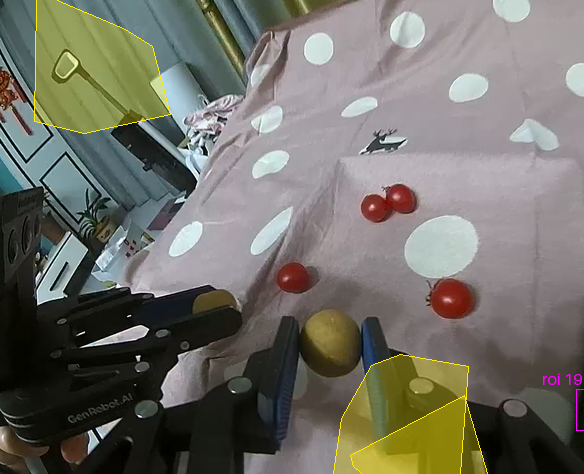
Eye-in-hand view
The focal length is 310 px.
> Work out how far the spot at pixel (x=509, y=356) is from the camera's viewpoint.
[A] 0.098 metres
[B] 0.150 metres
B
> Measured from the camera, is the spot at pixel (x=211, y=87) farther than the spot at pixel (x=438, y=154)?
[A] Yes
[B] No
A
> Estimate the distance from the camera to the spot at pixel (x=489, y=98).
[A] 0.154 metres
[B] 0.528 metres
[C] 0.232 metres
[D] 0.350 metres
D
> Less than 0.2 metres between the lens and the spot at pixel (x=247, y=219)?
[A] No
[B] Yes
A
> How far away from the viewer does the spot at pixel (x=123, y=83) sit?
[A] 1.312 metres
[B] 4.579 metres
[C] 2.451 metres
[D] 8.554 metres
A
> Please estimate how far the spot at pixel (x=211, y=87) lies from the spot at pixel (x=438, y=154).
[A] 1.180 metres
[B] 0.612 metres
A
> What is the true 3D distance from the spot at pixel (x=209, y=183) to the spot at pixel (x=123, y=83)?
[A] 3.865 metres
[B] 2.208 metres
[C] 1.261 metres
C
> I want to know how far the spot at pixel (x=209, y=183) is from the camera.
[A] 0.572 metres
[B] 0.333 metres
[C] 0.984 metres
A
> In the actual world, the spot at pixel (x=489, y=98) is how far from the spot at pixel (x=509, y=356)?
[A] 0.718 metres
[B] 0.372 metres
B
